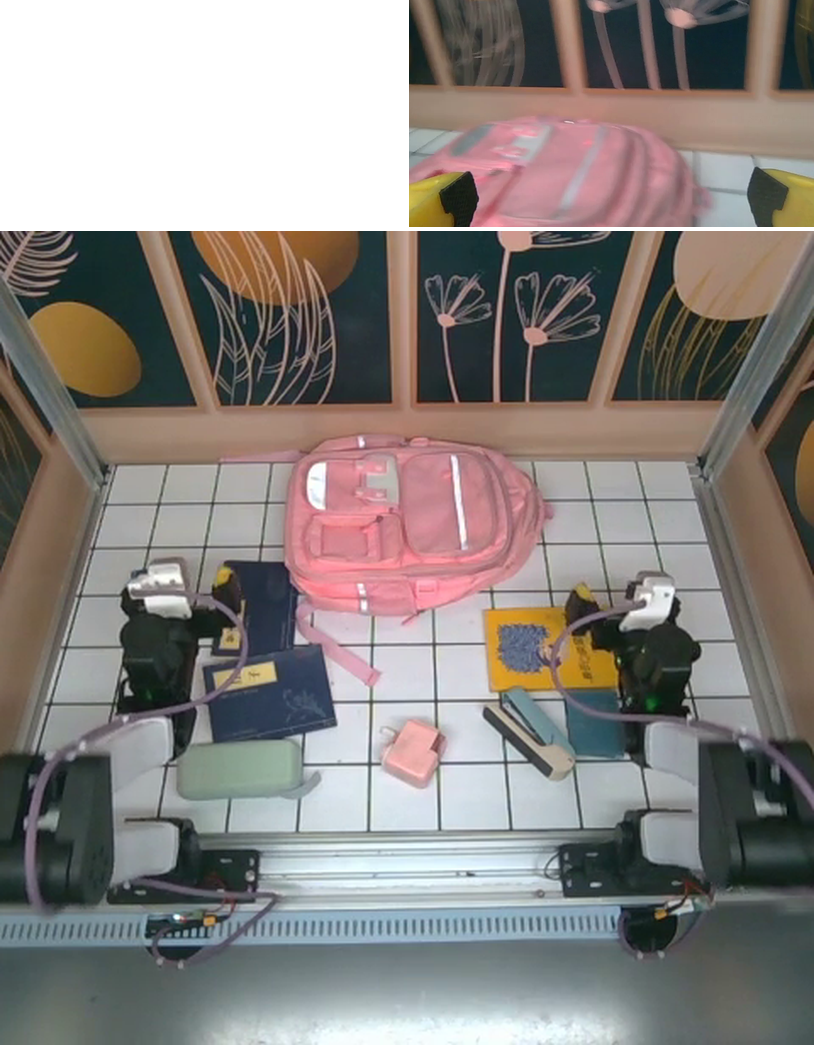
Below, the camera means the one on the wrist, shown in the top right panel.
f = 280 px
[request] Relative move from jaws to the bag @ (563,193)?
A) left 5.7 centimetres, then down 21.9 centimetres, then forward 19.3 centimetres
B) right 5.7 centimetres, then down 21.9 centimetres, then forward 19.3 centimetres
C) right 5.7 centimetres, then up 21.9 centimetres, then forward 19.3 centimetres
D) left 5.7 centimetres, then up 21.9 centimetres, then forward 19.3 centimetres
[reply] A
